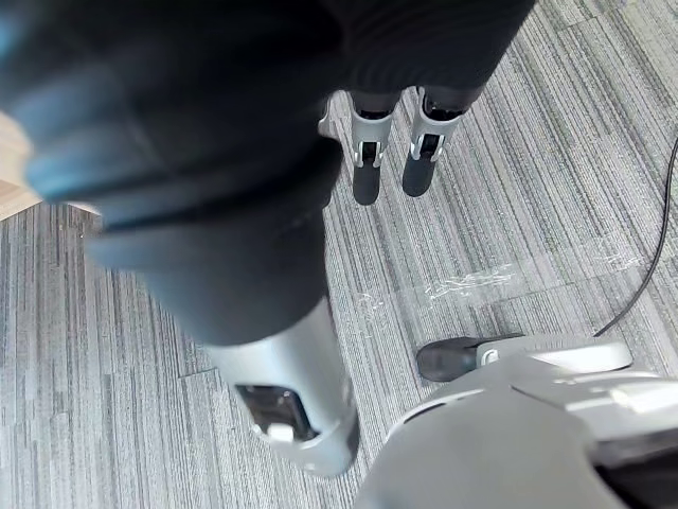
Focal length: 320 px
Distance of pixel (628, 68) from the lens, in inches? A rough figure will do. Close to 22 inches.
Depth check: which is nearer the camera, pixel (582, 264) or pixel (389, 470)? Going with pixel (389, 470).
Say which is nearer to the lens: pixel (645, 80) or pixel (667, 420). Pretty sure it's pixel (667, 420).
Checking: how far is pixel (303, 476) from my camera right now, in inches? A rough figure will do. Its depth is about 23 inches.
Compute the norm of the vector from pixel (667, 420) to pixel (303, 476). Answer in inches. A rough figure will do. They're about 23 inches apart.
